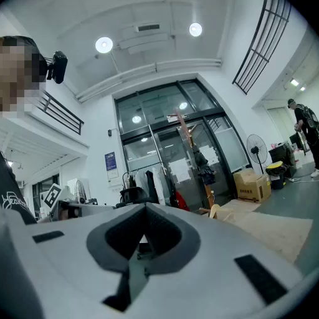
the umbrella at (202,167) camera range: 60 centimeters
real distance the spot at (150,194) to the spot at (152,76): 375 centimeters
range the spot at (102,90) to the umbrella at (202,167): 371 centimeters
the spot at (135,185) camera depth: 173 centimeters
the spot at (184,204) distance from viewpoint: 171 centimeters
